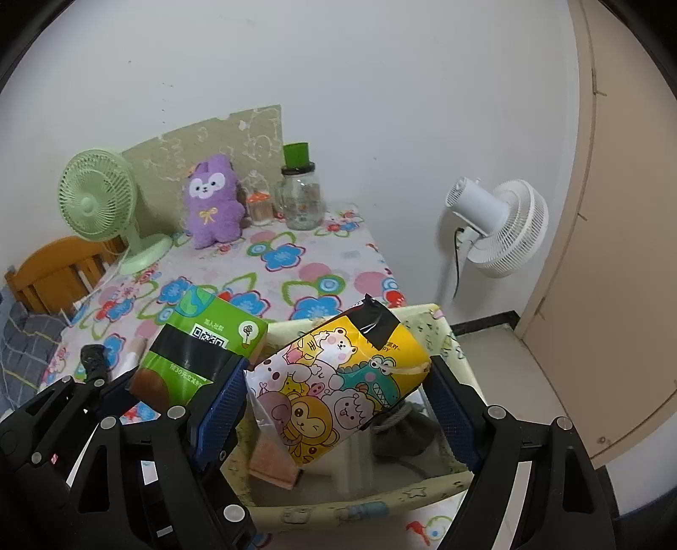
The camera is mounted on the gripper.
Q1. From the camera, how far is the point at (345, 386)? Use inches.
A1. Approx. 4.0 in

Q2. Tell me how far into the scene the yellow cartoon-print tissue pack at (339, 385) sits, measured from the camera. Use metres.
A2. Approx. 0.101 m

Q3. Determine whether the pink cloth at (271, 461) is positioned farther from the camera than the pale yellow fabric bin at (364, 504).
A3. Yes

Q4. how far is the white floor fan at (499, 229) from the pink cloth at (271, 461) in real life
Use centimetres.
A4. Approx. 67.6 cm

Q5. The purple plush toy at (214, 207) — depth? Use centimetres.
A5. Approx. 51.3 cm

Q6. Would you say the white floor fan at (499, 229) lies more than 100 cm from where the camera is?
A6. No

